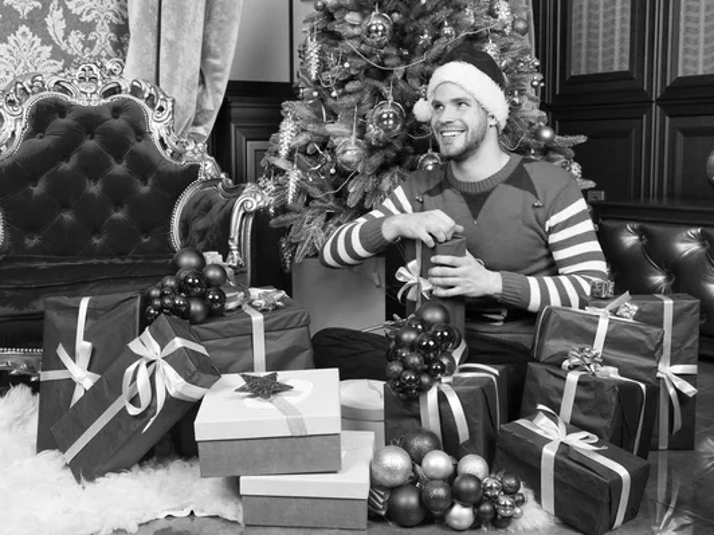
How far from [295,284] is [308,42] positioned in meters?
1.03

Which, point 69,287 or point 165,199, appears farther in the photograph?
point 165,199

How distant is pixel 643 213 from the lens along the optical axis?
381 cm

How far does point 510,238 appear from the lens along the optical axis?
8.58 feet

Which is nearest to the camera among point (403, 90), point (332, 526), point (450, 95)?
point (332, 526)

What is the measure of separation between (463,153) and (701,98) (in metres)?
2.19

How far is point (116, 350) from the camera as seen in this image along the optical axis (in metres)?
2.26

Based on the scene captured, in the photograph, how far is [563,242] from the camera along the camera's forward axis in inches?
102

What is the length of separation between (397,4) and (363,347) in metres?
1.42

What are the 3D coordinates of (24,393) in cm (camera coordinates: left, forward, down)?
(101, 260, 38)

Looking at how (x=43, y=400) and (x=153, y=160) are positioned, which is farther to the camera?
(x=153, y=160)

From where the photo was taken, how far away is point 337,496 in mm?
1933

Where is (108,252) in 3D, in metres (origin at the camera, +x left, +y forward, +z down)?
(1.01, 3.46, -0.06)

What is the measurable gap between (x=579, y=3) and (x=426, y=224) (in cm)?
298

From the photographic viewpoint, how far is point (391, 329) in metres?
2.51

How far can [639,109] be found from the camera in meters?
4.60

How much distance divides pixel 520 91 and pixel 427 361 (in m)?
1.76

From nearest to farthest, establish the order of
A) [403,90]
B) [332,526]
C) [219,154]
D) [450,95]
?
1. [332,526]
2. [450,95]
3. [403,90]
4. [219,154]

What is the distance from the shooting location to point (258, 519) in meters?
1.96

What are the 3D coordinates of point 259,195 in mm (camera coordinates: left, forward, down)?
(366, 3224, -273)

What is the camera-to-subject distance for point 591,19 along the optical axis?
4793mm

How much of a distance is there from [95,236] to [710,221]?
250cm

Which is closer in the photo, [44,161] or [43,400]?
[43,400]
